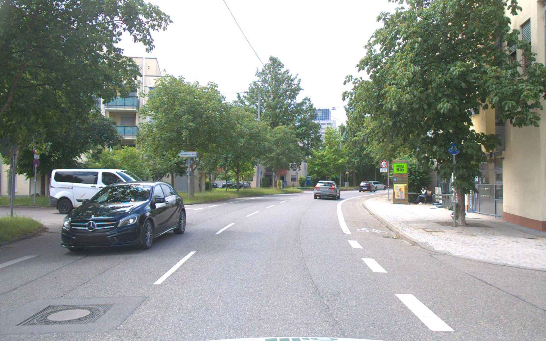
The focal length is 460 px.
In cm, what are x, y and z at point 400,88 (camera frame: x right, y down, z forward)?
(429, -264, 1599)

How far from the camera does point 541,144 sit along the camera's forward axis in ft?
52.1

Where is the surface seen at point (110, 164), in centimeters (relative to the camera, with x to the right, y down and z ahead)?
(-1314, -22, 3610)

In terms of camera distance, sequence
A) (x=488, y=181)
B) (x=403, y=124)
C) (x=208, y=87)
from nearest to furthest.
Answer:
(x=403, y=124) → (x=488, y=181) → (x=208, y=87)

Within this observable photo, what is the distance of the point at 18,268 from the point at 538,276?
30.6 feet

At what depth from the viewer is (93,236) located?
9381 millimetres

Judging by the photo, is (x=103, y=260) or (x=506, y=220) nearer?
(x=103, y=260)

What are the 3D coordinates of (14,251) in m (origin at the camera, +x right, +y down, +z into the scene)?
(-6.29, 1.90, 11.00)

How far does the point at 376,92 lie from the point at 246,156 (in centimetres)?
2678

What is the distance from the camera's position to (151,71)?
52.4 metres

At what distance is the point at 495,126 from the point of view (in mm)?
18770

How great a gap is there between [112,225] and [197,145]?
2336 cm

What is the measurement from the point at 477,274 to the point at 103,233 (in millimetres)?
7229

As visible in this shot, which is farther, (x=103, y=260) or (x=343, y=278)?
(x=103, y=260)

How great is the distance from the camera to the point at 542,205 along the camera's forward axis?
15.9 metres

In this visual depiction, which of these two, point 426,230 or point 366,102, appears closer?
point 426,230

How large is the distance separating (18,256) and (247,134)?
114 ft

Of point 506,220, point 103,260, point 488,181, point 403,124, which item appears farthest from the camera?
point 488,181

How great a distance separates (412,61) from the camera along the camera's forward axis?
52.3ft

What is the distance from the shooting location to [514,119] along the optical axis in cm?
1494

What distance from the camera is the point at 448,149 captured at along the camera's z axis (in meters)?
16.4

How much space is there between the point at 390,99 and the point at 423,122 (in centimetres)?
479

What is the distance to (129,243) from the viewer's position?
375 inches
